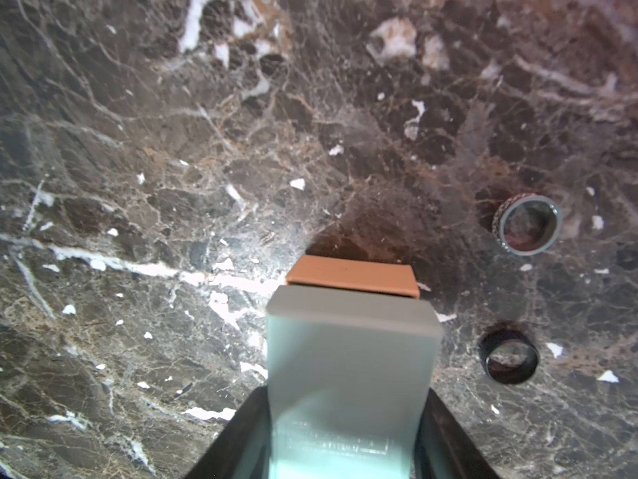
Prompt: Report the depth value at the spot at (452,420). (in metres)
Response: Approximately 0.070 m.

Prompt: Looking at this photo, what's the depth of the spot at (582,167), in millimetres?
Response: Roughly 91 mm from the viewpoint.

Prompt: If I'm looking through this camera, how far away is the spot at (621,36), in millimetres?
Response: 80 mm or so.

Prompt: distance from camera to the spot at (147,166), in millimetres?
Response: It's about 124 mm away.

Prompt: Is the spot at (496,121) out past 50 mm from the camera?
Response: yes

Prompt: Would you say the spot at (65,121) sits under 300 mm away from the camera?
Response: yes

